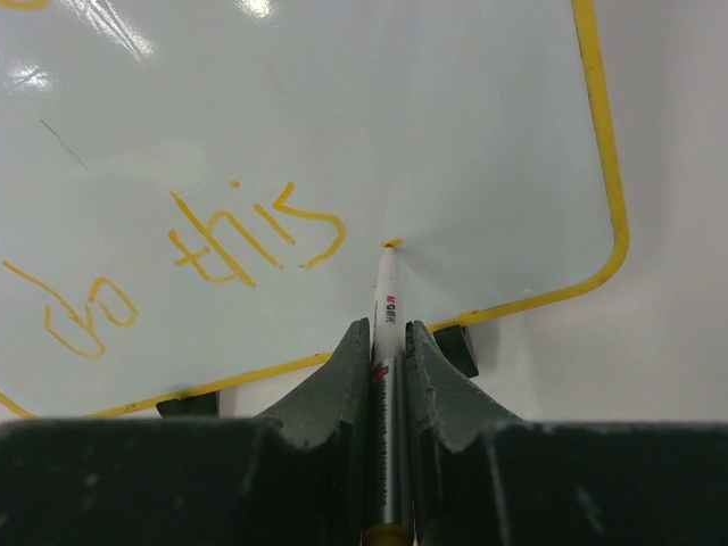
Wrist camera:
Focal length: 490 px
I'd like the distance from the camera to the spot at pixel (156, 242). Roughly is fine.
9 inches.

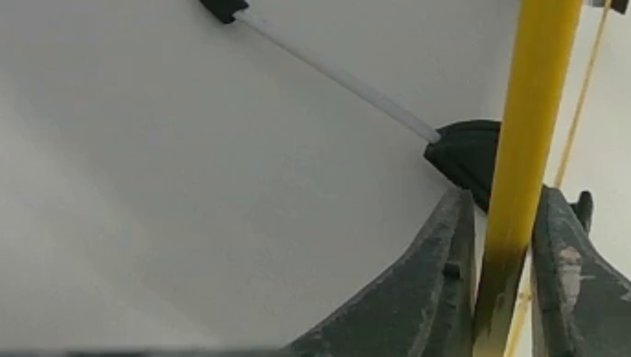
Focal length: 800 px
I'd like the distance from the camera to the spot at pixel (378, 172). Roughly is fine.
11 inches.

